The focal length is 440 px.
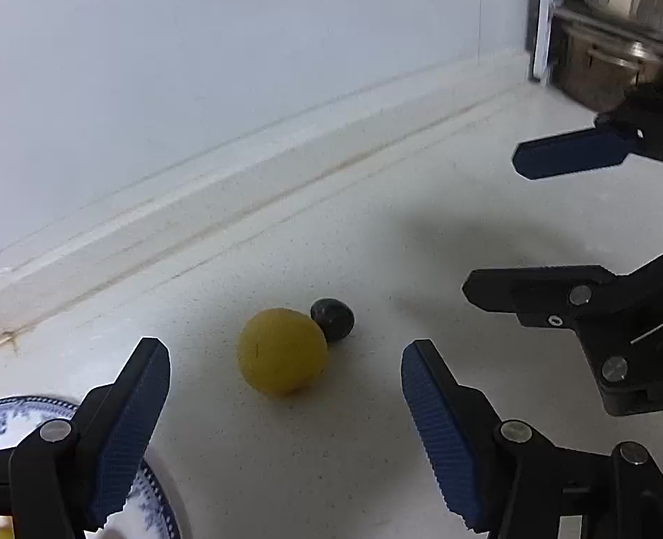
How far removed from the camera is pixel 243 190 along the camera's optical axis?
1.140 feet

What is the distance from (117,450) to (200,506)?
0.485 feet

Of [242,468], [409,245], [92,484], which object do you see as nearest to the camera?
[92,484]

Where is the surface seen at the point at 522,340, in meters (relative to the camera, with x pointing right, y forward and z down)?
(0.123, 0.258, 0.047)

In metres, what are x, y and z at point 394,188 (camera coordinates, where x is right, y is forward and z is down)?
(0.057, 0.382, -0.072)

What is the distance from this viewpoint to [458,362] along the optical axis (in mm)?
251

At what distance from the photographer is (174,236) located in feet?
1.071

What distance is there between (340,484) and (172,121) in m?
0.264

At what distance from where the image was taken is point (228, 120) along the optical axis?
318mm

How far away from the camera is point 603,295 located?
0.340 ft

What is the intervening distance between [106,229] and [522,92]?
546 mm

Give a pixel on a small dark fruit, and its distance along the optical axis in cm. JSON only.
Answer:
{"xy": [333, 318], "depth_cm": 25.4}

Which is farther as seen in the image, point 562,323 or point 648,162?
point 648,162

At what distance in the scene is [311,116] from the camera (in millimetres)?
368

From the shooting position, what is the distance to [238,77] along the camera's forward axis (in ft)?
0.992

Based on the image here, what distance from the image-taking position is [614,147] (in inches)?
5.72

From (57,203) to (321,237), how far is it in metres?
0.202

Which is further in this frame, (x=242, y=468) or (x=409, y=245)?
(x=409, y=245)
